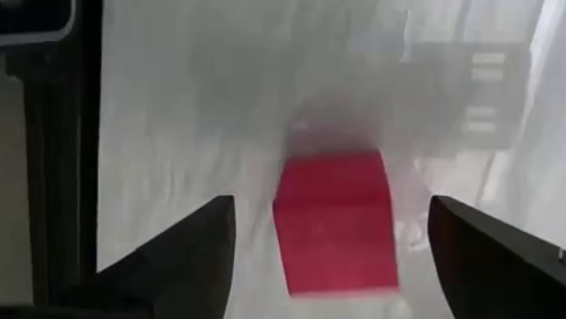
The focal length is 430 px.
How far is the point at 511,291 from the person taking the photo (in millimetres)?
73

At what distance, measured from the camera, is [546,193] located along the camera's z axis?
131 mm

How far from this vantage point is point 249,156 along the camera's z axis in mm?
139

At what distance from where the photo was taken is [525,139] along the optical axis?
0.126 meters

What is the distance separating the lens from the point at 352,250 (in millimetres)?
111

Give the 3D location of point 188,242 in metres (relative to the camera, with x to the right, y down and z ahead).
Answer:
(-0.017, 0.015, 0.076)

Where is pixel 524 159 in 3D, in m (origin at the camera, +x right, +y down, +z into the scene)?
(0.073, 0.000, 0.128)

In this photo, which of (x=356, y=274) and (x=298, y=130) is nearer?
(x=356, y=274)

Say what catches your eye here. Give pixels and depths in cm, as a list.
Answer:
- small red square brick (333,221): 10.8 cm

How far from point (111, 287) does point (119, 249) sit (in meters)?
0.104

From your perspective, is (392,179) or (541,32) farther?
(392,179)

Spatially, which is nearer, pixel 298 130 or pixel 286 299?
pixel 298 130

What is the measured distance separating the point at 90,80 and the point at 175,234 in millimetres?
79

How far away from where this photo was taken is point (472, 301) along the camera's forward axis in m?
0.085

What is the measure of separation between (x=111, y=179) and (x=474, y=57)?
12.2 cm

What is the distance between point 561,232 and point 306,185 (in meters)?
0.086

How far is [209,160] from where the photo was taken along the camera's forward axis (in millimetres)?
141

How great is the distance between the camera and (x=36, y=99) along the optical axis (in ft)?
0.455
